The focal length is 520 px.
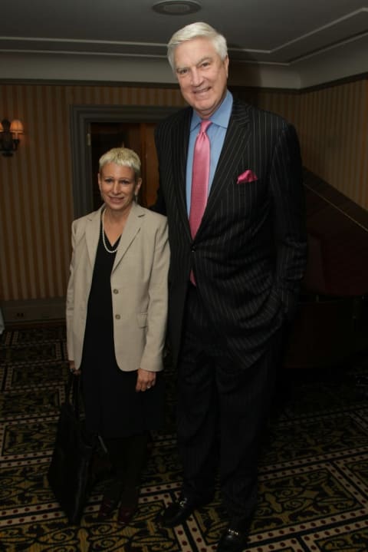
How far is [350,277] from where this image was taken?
9.62ft

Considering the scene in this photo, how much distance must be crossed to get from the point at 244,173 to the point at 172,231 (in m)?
0.38

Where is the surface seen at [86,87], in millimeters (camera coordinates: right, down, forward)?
(-1000, -1922, 5352)

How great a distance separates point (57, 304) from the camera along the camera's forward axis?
5688 mm

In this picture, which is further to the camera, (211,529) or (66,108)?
(66,108)

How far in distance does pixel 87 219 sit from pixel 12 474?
57.6 inches

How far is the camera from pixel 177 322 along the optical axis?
6.57 ft

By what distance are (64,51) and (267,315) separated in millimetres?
3906

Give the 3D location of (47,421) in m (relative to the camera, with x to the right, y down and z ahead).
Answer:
(-0.86, 0.92, 3.30)

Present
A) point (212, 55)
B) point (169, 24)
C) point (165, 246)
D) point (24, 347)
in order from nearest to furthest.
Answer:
point (212, 55) < point (165, 246) < point (169, 24) < point (24, 347)

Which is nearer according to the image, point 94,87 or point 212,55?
point 212,55

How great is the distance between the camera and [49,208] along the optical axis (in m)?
5.54

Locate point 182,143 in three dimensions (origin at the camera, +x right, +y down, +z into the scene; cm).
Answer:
(0, -49, 195)

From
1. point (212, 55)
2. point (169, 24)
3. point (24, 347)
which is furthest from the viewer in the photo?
point (24, 347)

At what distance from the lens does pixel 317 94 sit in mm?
5719

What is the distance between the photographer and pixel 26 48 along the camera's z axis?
4.71m

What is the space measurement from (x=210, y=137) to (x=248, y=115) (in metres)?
0.16

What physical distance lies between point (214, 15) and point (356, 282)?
2206 mm

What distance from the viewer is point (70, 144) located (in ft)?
17.8

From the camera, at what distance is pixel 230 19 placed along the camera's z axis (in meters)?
3.79

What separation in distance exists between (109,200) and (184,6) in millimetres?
2150

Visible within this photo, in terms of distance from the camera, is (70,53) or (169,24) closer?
(169,24)

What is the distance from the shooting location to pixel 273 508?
2.44 meters
